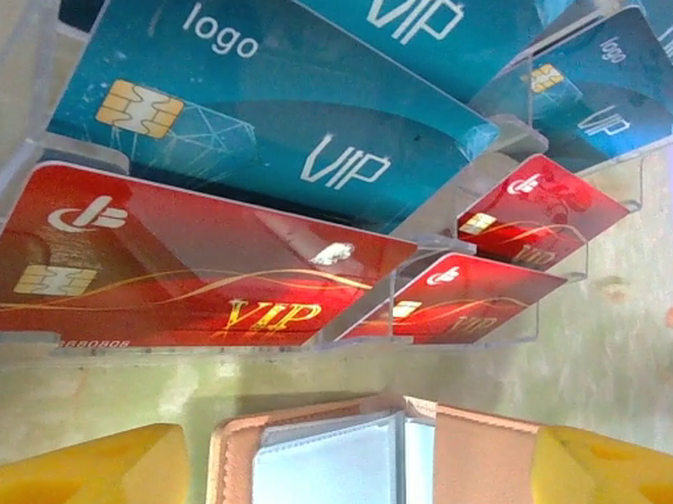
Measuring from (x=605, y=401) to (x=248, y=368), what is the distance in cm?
31.2

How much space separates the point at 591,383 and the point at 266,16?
0.346 meters

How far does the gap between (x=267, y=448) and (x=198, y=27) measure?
0.115m

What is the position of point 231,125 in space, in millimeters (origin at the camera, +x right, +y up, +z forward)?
(-18, 21, 89)

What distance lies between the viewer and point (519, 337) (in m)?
0.272

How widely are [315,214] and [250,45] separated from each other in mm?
48

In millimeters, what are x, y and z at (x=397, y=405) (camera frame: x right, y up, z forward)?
(23, -57, 192)

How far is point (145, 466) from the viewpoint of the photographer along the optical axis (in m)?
0.076

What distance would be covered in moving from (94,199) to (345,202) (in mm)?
57

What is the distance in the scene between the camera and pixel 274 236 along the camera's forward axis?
0.334 feet

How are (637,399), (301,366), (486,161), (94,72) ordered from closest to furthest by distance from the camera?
(94,72), (486,161), (301,366), (637,399)

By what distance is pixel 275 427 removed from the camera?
0.151 m

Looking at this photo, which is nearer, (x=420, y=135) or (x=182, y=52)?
(x=182, y=52)

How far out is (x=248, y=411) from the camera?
0.480ft

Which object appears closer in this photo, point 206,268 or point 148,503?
point 148,503

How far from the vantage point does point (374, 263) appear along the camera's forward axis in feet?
0.417

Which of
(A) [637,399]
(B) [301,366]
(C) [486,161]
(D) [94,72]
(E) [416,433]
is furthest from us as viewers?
(A) [637,399]

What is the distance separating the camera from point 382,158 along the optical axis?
112mm

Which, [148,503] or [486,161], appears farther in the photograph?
[486,161]

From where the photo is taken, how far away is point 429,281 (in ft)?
0.489

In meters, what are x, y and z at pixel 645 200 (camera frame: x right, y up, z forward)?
(0.304, 0.050, 0.500)

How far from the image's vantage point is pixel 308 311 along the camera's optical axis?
13.5cm

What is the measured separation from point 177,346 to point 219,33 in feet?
0.253
